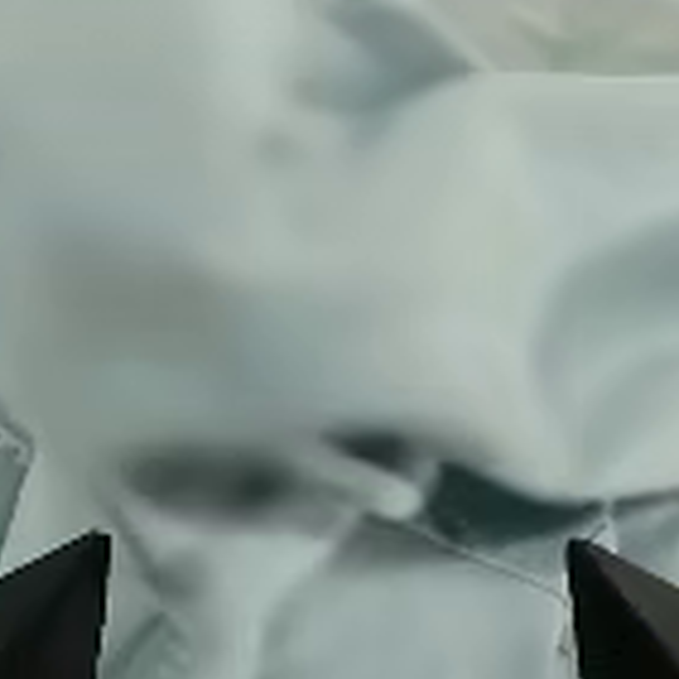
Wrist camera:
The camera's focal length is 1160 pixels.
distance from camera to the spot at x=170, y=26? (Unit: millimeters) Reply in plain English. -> Roughly 226 millimeters.
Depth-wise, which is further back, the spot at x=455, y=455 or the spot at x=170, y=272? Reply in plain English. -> That would be the spot at x=455, y=455.
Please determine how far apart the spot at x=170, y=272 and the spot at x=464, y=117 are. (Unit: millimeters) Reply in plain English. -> About 75 millimeters, straight-line.
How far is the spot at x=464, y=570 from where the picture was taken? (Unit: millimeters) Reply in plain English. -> I'd say 294 millimeters.
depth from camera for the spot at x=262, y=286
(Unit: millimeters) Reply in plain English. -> Roughly 248 millimeters from the viewpoint.
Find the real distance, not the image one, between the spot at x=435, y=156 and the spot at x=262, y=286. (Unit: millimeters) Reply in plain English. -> Just about 49 millimeters.
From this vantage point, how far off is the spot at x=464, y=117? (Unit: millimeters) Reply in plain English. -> 259 millimeters.
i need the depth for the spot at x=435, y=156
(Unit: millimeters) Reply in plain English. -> Somewhere near 259 millimeters.
